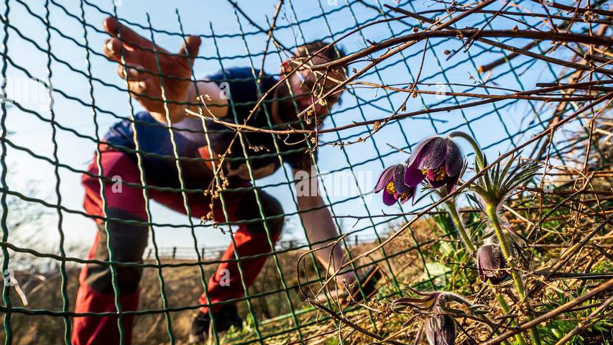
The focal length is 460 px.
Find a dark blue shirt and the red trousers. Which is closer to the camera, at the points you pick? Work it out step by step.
Dark blue shirt: at (214, 138), depth ≈ 147.1 cm
Red trousers: at (133, 247), depth ≈ 131.4 cm
Comparison: 131.4 < 147.1
Answer: red trousers
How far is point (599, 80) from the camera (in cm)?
52.8
